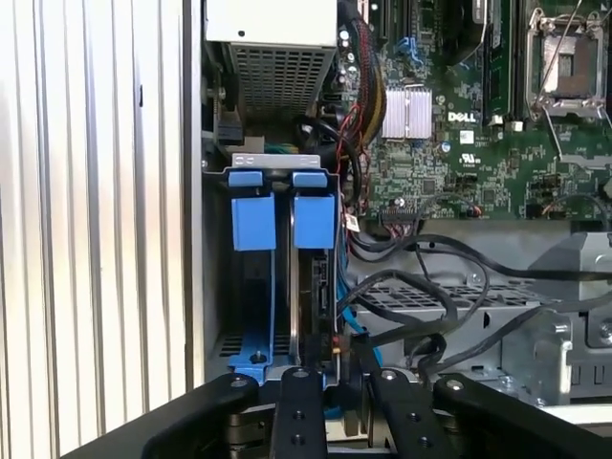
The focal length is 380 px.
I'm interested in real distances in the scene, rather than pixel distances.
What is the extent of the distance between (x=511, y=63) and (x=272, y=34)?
0.245 metres

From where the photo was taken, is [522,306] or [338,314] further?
[522,306]

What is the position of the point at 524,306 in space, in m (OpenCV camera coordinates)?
(0.157, 0.052, 0.269)

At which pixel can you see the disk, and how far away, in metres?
(314,221), 0.192 metres

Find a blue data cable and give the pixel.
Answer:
(350, 316)

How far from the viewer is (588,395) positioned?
10.79 inches

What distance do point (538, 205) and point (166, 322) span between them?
0.354 metres

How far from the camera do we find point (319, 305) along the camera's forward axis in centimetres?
19.8

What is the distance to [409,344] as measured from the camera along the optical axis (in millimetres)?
259

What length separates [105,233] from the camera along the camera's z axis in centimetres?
31.9

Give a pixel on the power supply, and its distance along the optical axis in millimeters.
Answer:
[273,37], 177 millimeters

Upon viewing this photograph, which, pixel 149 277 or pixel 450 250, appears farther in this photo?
pixel 450 250

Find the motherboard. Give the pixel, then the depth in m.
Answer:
(450, 143), 0.340 m

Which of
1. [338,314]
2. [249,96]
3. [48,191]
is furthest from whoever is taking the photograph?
[48,191]

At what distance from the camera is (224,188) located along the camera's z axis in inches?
8.27

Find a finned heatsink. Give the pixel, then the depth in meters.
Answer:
[407,114], 0.329 meters

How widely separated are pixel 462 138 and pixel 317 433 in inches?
12.64

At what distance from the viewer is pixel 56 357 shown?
0.315m

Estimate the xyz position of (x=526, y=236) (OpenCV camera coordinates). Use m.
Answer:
(0.215, 0.002, 0.366)

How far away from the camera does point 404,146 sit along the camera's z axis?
33.5cm

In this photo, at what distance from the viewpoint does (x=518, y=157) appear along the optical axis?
35.0cm

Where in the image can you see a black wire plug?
[335,348]

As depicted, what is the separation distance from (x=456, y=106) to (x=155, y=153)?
10.61 inches
